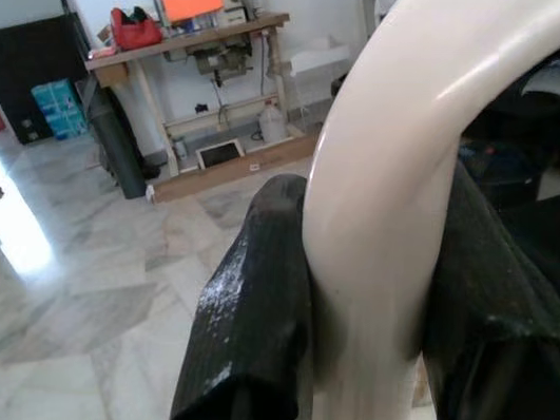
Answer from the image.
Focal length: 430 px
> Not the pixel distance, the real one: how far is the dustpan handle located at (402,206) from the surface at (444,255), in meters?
0.013 meters
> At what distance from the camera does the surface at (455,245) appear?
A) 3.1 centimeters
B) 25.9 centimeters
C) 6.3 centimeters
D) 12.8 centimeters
C)
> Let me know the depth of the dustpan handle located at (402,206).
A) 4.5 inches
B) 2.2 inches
B)
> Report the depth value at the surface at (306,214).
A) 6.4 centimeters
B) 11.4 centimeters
A)
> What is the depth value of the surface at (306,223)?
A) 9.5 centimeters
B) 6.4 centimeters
B)
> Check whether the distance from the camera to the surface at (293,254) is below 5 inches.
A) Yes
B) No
A)
